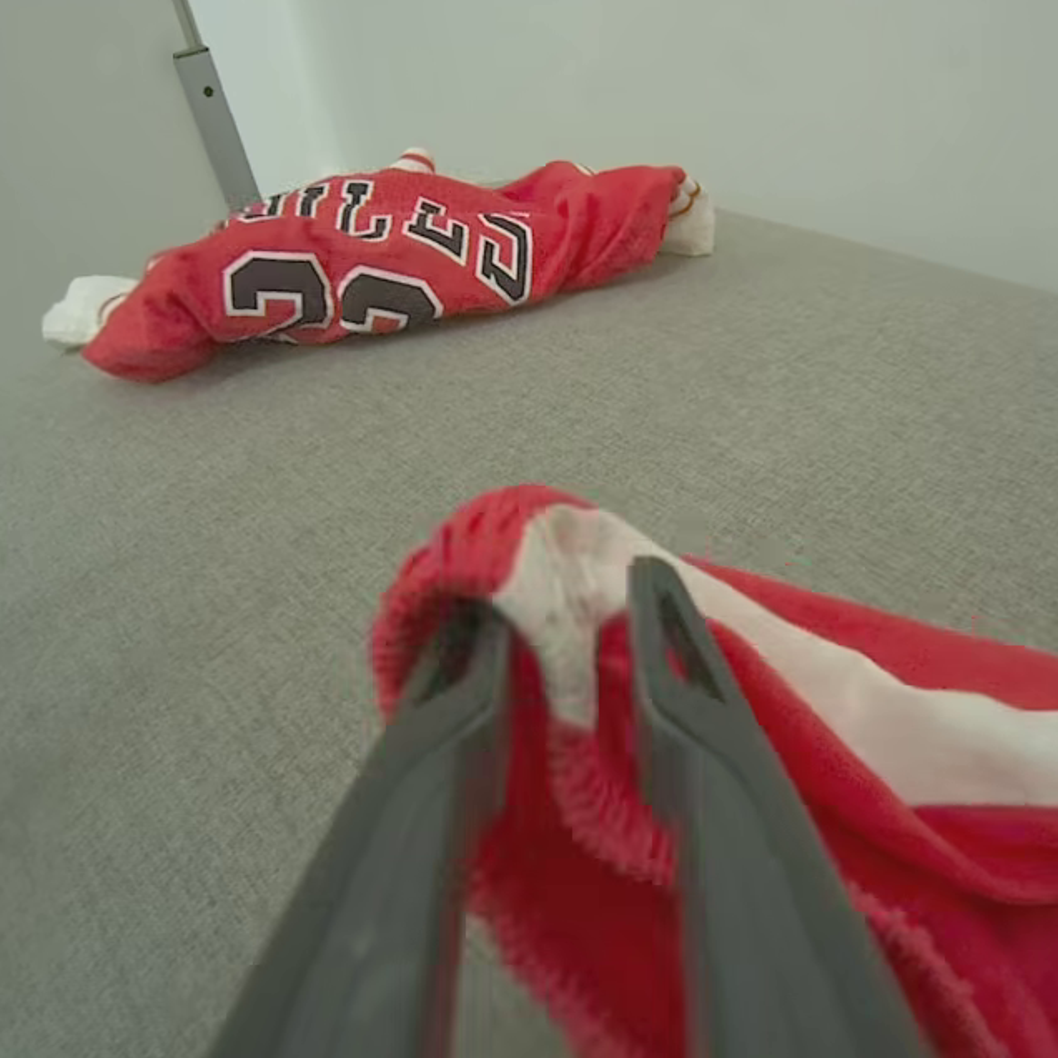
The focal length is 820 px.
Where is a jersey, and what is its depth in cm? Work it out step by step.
Pixel: (380, 252)
Edges: (122, 300), (680, 188)
Span in pixels = √((680 − 122)² + (300 − 188)²) = 569 px
Real span ≈ 22.6 cm
Distance = focal length × real span ÷ span in pixels = 820 × 22.6 ÷ 569 = 32.6 cm
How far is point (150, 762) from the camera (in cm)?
20.1
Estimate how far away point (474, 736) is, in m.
0.077
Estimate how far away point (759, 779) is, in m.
0.071
